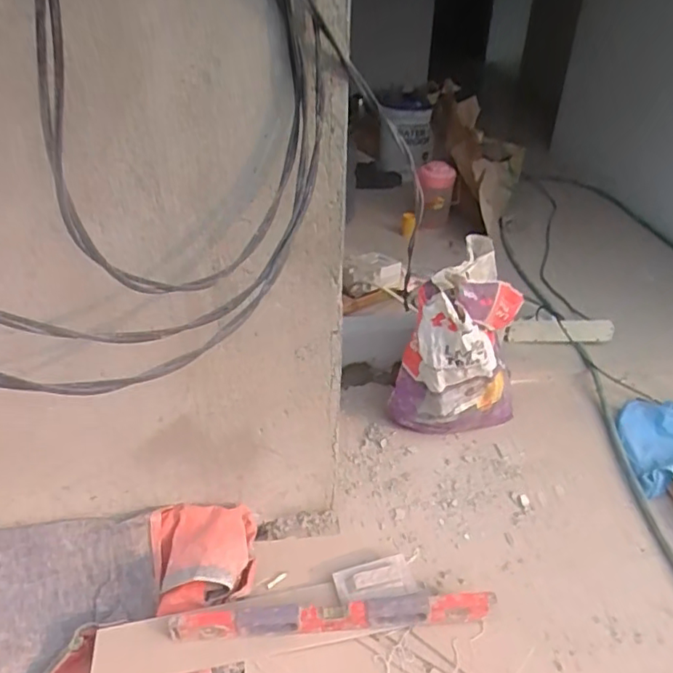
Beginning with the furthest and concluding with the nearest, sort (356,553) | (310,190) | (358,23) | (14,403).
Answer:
1. (358,23)
2. (356,553)
3. (14,403)
4. (310,190)

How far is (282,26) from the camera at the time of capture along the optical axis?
726mm

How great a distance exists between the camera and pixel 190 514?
120.3 centimetres

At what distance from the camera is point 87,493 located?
116.9cm

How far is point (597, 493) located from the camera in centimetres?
134.3

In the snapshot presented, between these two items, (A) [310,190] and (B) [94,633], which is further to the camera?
(B) [94,633]

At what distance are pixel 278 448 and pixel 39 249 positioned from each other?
569 mm

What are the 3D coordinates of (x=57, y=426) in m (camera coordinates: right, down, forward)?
(-0.505, 0.163, 1.055)

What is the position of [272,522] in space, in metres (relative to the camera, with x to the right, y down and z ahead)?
(-0.140, 0.403, 1.270)

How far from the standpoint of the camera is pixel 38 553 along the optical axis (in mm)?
1150

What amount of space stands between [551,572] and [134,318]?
37.39 inches

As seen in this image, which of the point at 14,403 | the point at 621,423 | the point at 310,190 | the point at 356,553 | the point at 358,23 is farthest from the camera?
the point at 358,23

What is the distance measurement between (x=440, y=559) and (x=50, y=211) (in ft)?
3.152

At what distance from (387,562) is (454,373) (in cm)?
43.1

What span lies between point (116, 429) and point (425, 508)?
69.3 cm

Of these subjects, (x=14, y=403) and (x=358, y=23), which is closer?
(x=14, y=403)

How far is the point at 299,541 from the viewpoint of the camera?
4.117ft

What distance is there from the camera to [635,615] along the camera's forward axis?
1.118m

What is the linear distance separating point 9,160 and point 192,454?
2.041 ft

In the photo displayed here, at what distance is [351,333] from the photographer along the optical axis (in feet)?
5.625

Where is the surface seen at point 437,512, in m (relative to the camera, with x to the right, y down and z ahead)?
(0.228, 0.397, 1.315)

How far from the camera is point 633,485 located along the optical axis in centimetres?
137.0

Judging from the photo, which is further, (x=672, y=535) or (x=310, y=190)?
(x=672, y=535)
